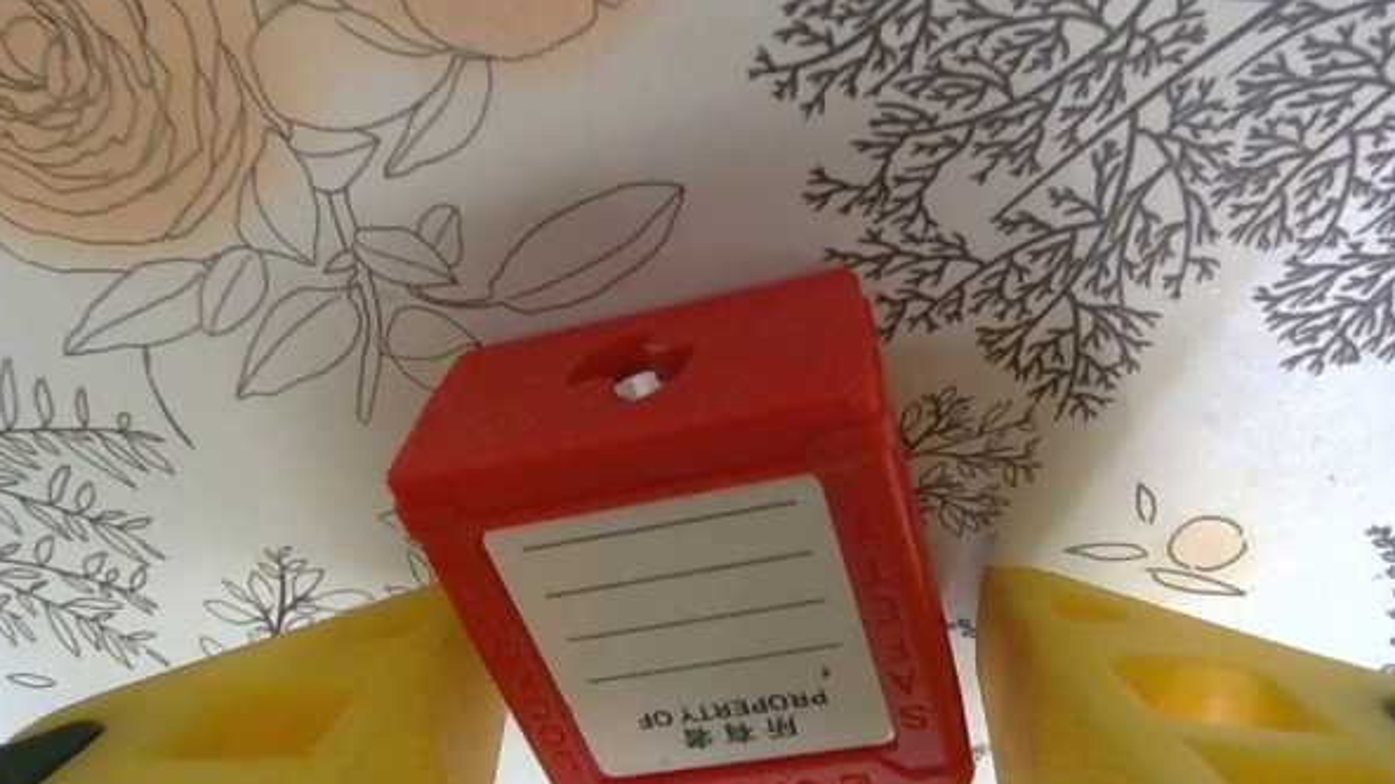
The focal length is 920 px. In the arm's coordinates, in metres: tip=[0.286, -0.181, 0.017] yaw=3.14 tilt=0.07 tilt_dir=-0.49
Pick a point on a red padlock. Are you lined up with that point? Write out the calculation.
Red padlock: pixel (686, 589)
Spot straight below the gripper: (737, 617)
Error right in the image ~ -0.002 m
Error up in the image ~ 0.022 m
Image right, in the arm's axes = (cos(yaw), sin(yaw)) = (cos(3.14), sin(3.14)) = (-1.000, 0.002)
Image up, in the arm's axes = (-sin(yaw), cos(yaw)) = (-0.002, -1.000)
Move = error right * image right + error up * image up = -0.002 * (-1.000, 0.002) + 0.022 * (-0.002, -1.000) = (0.002, -0.022) m
Goal = tip + move = (0.286, -0.181) + (0.002, -0.022) = (0.288, -0.203) m
Distance to move = sqrt(0.002**2 + (-0.022)**2) = 0.022 m
Lined up (within 0.02 m)? 0.022 >= 0.02, so no
